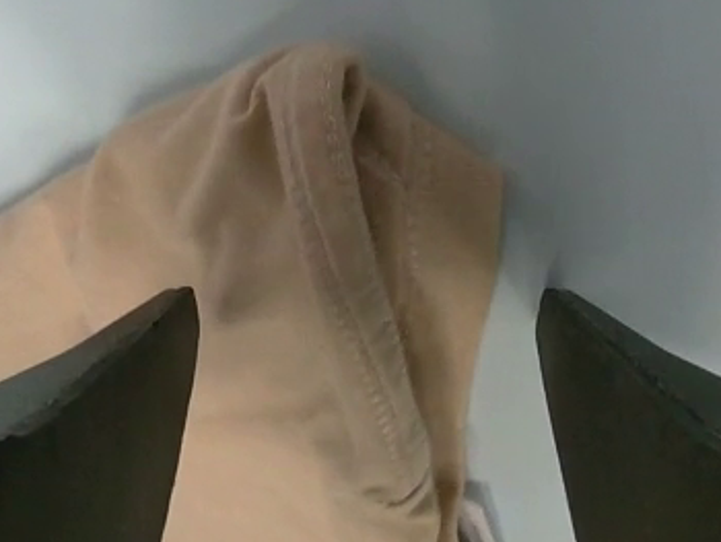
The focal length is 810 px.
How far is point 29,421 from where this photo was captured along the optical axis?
8.5cm

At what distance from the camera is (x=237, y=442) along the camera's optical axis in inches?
7.18

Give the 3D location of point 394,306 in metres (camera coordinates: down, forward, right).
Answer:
(0.006, 0.161, 0.007)

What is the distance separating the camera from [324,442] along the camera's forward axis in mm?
171

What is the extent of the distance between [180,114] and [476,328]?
0.256 ft

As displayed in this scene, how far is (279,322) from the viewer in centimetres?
16.8

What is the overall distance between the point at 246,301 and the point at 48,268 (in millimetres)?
57

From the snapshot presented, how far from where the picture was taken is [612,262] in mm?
167

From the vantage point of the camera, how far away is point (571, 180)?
16.2 centimetres

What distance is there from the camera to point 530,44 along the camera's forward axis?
0.500 feet

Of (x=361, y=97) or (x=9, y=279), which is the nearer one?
(x=361, y=97)

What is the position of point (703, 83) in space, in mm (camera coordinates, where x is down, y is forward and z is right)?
(-35, 143, 64)

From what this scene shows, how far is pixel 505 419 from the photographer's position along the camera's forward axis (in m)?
0.181

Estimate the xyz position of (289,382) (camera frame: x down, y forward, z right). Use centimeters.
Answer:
(2.3, 17.1, -1.6)

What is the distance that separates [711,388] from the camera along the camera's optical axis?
0.320 ft

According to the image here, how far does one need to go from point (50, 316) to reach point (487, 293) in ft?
0.350

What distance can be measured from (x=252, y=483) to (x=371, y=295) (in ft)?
0.201

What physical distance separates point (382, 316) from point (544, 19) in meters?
0.066

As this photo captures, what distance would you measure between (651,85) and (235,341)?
100mm
